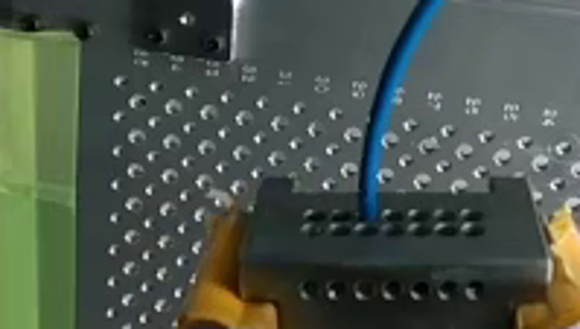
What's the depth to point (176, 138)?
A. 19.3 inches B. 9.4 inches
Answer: A
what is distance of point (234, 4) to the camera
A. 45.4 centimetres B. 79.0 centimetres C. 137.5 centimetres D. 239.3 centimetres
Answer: A
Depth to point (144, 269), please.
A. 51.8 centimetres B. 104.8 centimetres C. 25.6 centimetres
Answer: A
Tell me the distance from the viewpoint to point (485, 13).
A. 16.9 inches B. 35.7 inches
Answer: A
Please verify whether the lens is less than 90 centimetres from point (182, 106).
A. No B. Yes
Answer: B
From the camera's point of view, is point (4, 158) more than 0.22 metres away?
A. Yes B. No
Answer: A
